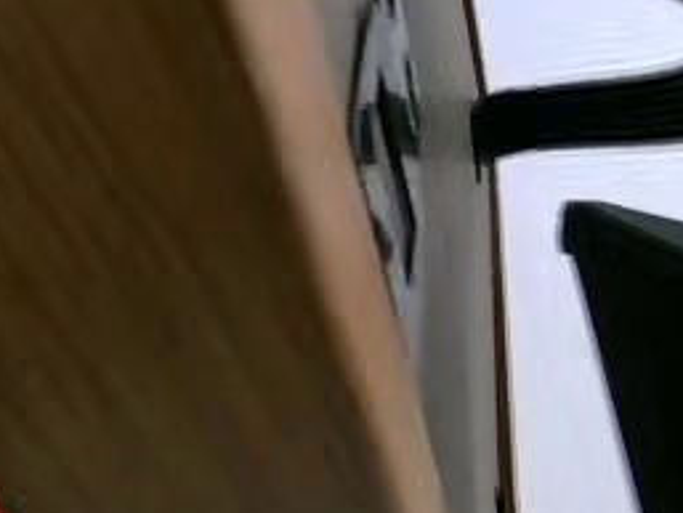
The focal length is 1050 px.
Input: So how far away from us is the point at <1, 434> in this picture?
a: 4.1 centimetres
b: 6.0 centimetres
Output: b
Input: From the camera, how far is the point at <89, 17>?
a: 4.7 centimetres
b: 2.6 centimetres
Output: a
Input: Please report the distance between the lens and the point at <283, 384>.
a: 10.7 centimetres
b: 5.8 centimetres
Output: b
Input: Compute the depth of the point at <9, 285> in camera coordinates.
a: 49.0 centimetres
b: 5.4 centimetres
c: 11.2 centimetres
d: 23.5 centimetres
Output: b
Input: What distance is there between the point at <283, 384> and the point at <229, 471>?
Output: 0.8 centimetres
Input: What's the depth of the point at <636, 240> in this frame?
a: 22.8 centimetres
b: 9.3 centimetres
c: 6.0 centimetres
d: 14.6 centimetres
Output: b
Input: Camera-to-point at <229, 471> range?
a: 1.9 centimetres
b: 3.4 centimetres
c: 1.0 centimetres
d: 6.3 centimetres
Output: d
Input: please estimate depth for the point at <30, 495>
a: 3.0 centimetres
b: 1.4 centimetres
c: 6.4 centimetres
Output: c
